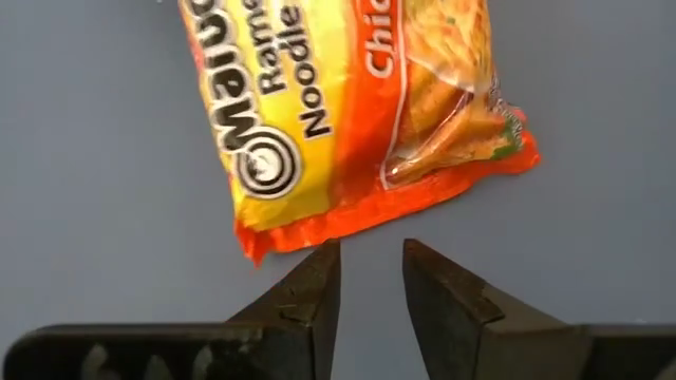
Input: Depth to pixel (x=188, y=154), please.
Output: 14.4 centimeters
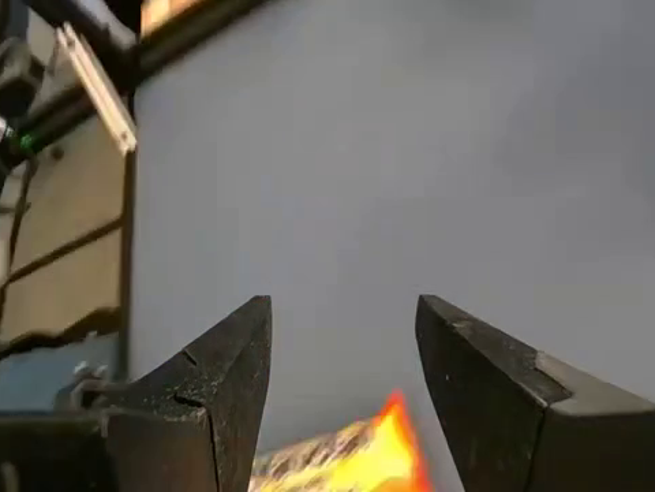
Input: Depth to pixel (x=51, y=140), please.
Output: 63.0 centimeters
